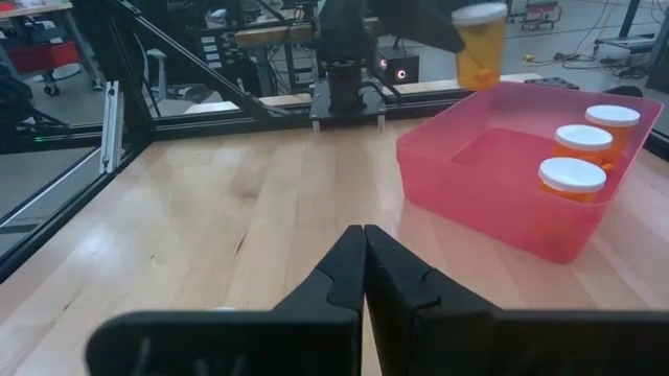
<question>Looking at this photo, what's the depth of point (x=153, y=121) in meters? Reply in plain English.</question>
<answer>Approximately 0.595 m.</answer>
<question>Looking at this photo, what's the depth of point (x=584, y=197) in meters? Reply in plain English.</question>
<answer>Approximately 0.266 m.</answer>
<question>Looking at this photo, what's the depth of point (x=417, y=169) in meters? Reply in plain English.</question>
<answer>Approximately 0.342 m.</answer>
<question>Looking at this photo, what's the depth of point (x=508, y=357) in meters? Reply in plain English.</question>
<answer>Approximately 0.035 m.</answer>
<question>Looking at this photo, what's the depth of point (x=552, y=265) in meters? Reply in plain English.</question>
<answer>Approximately 0.284 m.</answer>
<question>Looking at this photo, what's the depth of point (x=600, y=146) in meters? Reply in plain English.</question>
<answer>Approximately 0.306 m.</answer>
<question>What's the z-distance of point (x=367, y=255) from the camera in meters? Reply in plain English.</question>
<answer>Its depth is about 0.085 m.</answer>
